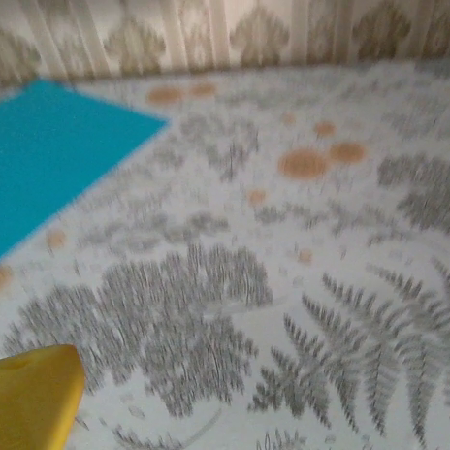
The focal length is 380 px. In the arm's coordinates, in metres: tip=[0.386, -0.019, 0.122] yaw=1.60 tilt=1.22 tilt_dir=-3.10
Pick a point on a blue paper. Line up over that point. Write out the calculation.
Blue paper: pixel (33, 151)
Where the gripper would land: below the image
Gap right in the image ≈ -0.212 m
Gap up in the image ≈ 0.243 m
Image right, in the arm's axes = (cos(yaw), sin(yaw)) = (cos(1.60), sin(1.60)) = (-0.029, 1.000)
Image up, in the arm's axes = (-sin(yaw), cos(yaw)) = (-1.000, -0.029)
Move = gap right × image right + gap up × image up = -0.212 × (-0.029, 1.000) + 0.243 × (-1.000, -0.029) = (-0.237, -0.219) m
New position = tip + move = (0.386, -0.019) + (-0.237, -0.219) = (0.149, -0.238) m
Length of the move = √((-0.237)² + (-0.219)²) = 0.323 m
Lined up before moving (within 0.02 m)? 0.323 ≥ 0.02, so no
